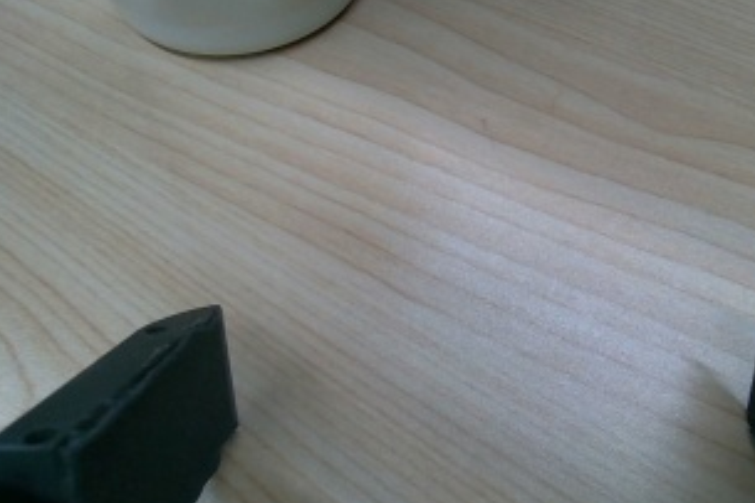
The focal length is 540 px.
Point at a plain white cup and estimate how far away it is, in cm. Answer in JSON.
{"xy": [199, 18], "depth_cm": 12.5}
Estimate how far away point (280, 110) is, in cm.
12.9
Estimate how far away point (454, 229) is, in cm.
11.4
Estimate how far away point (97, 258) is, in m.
0.11
